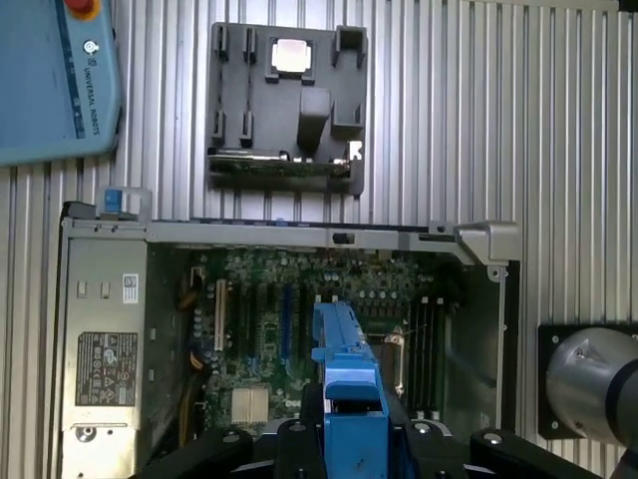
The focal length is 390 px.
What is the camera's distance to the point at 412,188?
0.53 metres

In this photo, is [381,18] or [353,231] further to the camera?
[381,18]

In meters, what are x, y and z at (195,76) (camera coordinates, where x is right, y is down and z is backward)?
(-0.160, -0.220, -0.511)

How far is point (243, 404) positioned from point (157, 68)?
0.44 metres

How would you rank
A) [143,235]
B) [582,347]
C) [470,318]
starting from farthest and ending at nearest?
[582,347], [470,318], [143,235]

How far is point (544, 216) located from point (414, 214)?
190 mm

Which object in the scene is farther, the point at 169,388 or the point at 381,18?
the point at 381,18

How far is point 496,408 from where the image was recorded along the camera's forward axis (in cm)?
36.7

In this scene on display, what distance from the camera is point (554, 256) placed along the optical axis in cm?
55.0

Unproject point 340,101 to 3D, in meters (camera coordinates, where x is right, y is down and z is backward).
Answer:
(0.029, -0.188, -0.516)

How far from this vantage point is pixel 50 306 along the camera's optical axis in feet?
1.63

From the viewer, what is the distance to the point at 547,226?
549 millimetres

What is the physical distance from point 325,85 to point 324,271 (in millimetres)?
244

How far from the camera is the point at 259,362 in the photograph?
1.618 ft

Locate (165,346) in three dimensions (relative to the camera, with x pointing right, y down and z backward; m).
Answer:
(-0.156, 0.105, -0.400)

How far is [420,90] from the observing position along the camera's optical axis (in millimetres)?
536

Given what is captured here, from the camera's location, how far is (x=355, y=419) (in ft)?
0.35

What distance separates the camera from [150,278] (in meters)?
0.35

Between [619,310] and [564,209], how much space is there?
16.9cm

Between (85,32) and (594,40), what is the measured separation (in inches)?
27.08

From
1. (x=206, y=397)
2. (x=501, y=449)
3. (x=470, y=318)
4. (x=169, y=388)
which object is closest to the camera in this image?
(x=501, y=449)

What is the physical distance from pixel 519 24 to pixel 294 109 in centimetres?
34.9
